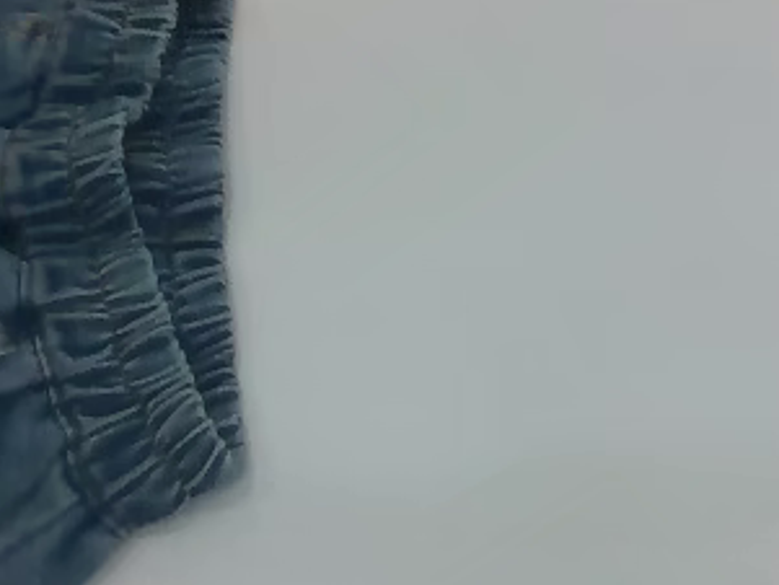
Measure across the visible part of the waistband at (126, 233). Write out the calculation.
True size ≈ 6.7 cm
Opposite edges: (12, 236), (221, 231)
Size in pixels = √((221 - 12)² + (236 - 231)²) = 209 px
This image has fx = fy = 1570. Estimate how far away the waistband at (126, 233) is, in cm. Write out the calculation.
Depth = focal length × true size / size in pixels = 1570 × 6.7 / 209 = 50.3 cm
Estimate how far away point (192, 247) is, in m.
0.508
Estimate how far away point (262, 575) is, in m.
0.447
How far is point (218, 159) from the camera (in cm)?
52.8
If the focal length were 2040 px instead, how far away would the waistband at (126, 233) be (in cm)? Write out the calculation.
Depth = focal length × true size / size in pixels = 2040 × 6.7 / 209 = 65.4 cm
